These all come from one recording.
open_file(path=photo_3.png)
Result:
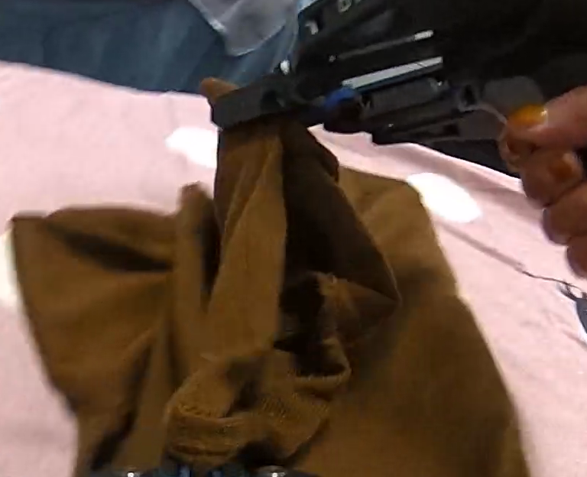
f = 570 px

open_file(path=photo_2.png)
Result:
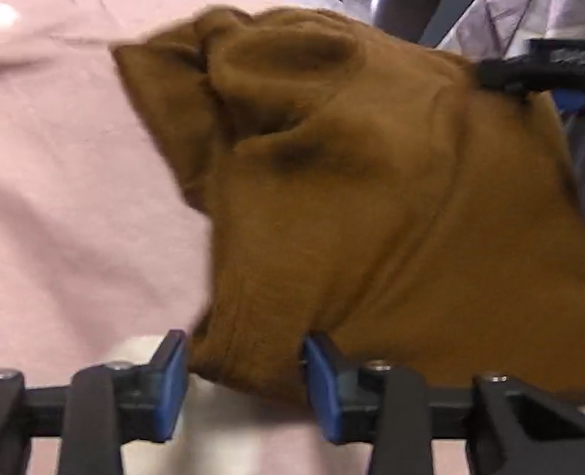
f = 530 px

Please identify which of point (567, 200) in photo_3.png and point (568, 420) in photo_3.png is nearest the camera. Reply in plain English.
The nearer one is point (567, 200) in photo_3.png.
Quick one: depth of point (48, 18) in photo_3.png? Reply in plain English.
Approximately 0.765 m.
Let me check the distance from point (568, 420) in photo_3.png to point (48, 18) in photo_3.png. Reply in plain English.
Looks like 0.829 m.
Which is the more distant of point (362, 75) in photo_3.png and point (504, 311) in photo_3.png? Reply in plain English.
It would be point (504, 311) in photo_3.png.
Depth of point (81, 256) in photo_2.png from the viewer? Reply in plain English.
The depth is 0.194 m.
